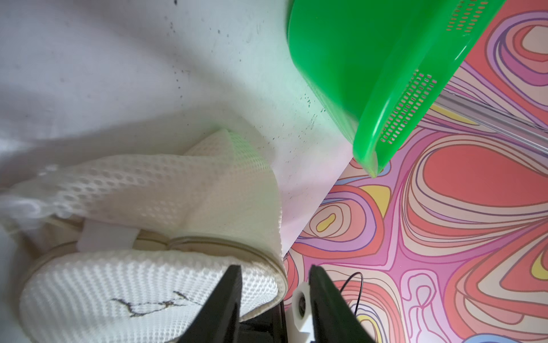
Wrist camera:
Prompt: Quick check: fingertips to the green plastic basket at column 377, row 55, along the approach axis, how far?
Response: Along the gripper's pointing direction, the green plastic basket at column 377, row 55 lies ahead of the fingertips by 38 millimeters.

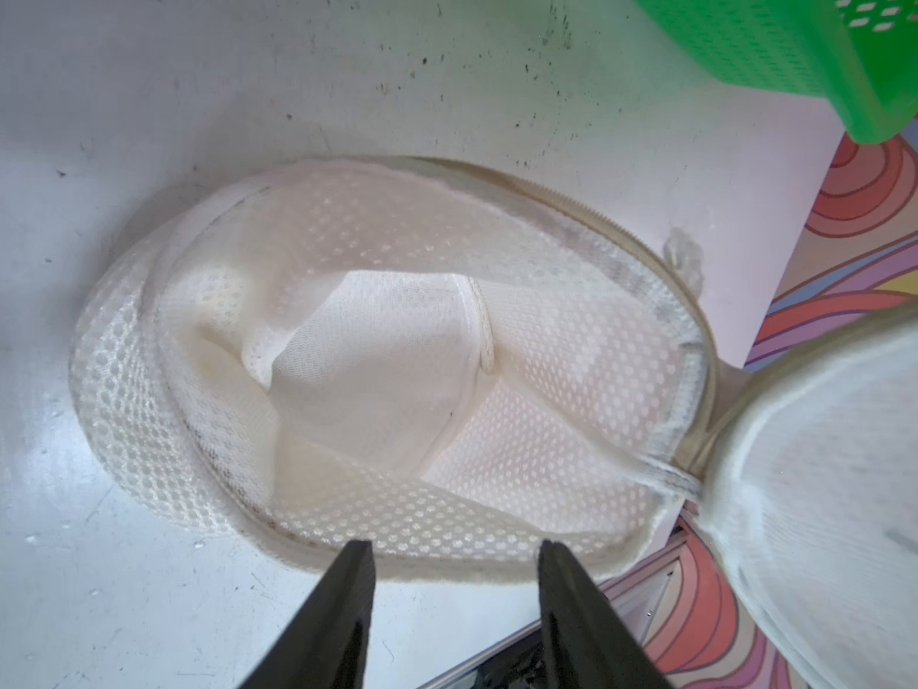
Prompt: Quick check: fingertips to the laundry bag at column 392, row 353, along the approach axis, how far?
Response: Along the gripper's pointing direction, the laundry bag at column 392, row 353 lies ahead of the fingertips by 108 millimeters.

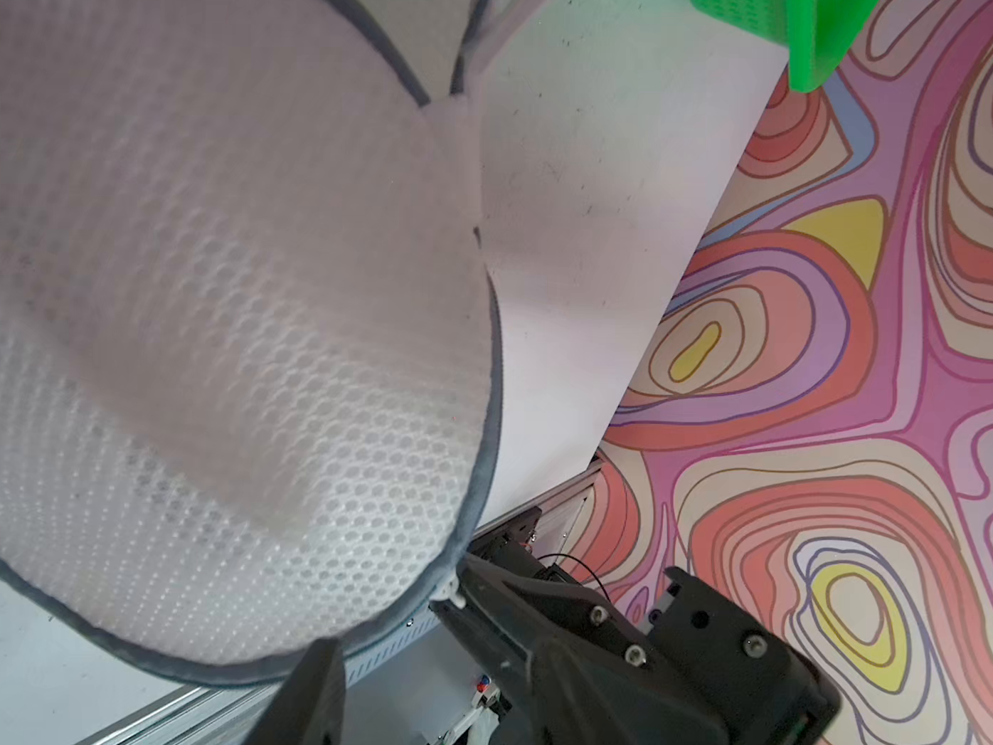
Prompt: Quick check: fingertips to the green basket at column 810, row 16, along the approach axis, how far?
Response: Along the gripper's pointing direction, the green basket at column 810, row 16 lies ahead of the fingertips by 237 millimeters.

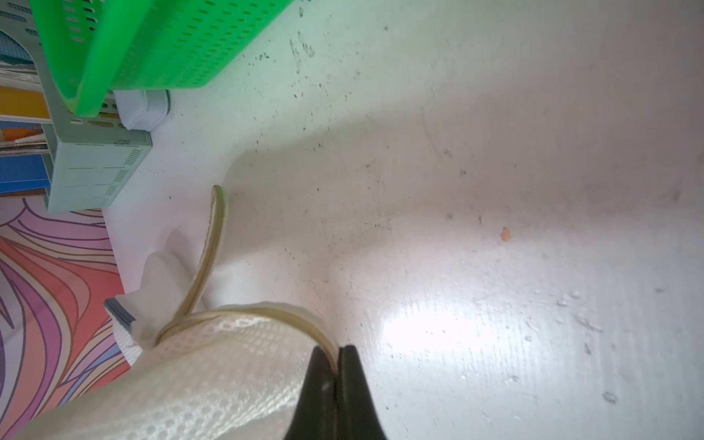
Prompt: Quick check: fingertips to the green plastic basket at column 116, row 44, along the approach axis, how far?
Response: Along the gripper's pointing direction, the green plastic basket at column 116, row 44 lies ahead of the fingertips by 82 millimeters.

